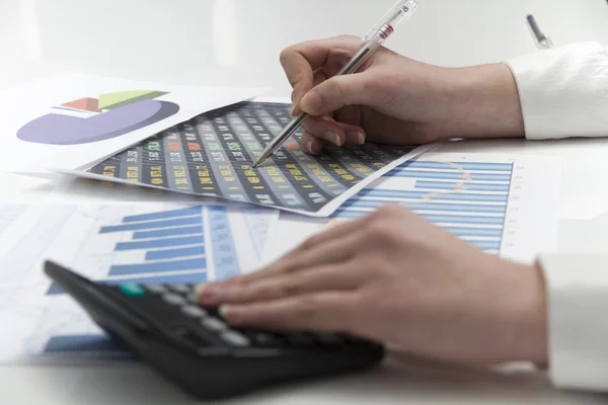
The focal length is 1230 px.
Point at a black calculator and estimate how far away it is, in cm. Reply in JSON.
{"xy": [209, 340], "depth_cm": 58.3}
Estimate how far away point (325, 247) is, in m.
0.634
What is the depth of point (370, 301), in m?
0.597
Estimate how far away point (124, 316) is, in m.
0.587
